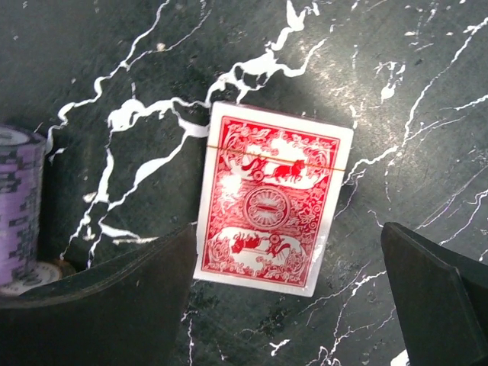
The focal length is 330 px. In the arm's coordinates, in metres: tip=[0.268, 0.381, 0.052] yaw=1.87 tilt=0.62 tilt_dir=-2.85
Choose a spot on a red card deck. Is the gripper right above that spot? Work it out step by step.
Red card deck: at (275, 198)
Where the gripper would land: (289, 218)
Offset right in the picture ~ -0.007 m
Offset up in the picture ~ 0.011 m
Picture right, in the arm's axes = (cos(yaw), sin(yaw)) = (cos(1.87), sin(1.87)) = (-0.295, 0.956)
Picture up, in the arm's axes = (-sin(yaw), cos(yaw)) = (-0.956, -0.295)
Move = offset right * picture right + offset up * picture up = -0.007 * (-0.295, 0.956) + 0.011 * (-0.956, -0.295) = (-0.008, -0.010) m
New position = tip + move = (0.268, 0.381) + (-0.008, -0.010) = (0.260, 0.371) m
Distance to move = sqrt((-0.008)**2 + (-0.010)**2) = 0.013 m
Lined up (within 0.02 m)? 0.013 < 0.02, so yes
